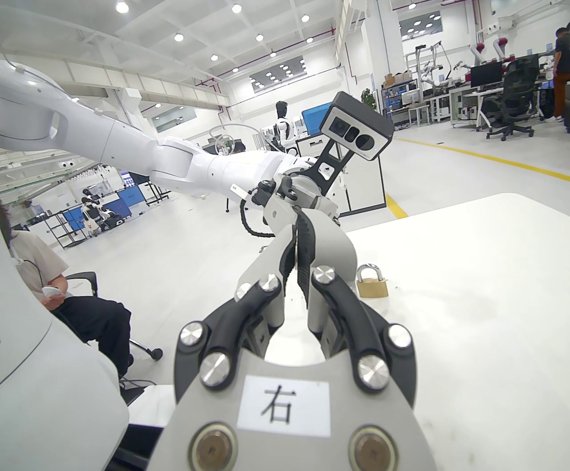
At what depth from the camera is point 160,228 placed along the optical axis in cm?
427.5

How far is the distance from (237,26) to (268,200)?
21.633 ft

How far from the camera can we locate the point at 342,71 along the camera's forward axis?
5927 millimetres

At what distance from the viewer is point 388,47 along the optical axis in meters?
4.931

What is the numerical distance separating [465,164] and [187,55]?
659.0cm

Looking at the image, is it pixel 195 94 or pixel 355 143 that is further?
pixel 195 94

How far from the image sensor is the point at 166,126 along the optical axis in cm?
627.3

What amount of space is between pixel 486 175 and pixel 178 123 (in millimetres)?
7320

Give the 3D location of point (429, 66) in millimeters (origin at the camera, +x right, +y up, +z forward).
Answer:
(3554, 4110, 5293)

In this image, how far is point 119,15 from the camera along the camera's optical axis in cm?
317.5

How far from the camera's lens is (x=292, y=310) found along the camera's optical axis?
0.384 meters

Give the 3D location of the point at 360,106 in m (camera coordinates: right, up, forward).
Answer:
(0.065, 0.111, 0.198)

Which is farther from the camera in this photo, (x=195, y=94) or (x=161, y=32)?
(x=195, y=94)

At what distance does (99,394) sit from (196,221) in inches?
159.29

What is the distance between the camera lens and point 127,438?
53.7cm

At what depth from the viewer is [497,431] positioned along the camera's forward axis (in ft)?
0.524

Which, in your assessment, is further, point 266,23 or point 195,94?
point 195,94
